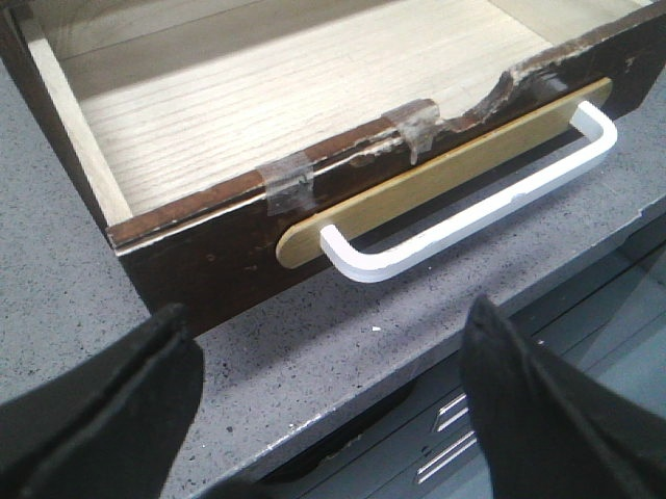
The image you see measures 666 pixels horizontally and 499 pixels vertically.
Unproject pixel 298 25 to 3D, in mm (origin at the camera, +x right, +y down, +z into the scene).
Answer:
(-26, -145, 369)

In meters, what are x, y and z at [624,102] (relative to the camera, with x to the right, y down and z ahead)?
(0.169, -0.072, 0.298)

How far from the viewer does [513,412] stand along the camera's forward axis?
0.300 ft

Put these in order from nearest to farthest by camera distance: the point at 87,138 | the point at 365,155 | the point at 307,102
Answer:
1. the point at 365,155
2. the point at 87,138
3. the point at 307,102

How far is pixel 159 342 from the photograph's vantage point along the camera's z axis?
9.5 cm

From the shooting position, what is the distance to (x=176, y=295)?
0.200 metres

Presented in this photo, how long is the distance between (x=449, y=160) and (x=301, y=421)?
7.33 inches

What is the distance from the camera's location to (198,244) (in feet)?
0.606

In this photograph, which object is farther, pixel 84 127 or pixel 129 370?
pixel 84 127

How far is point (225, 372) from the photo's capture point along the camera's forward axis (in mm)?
334

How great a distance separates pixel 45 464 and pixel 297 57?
1.036 feet

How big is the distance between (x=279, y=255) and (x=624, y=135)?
1.272ft

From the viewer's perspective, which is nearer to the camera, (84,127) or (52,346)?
(84,127)

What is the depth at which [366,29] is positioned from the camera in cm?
36.5

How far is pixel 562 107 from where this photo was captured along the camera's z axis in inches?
9.99

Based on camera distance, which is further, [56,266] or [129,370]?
[56,266]

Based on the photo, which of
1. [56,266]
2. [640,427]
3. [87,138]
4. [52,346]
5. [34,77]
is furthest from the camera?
[56,266]

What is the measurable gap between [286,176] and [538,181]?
11.9 centimetres

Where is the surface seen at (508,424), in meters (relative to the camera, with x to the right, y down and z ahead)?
(0.032, 0.036, 0.094)

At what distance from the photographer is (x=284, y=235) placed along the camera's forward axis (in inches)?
8.19

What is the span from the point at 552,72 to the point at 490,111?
0.033 metres

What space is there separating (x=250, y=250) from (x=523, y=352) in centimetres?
13.4

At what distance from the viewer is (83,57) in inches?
13.54
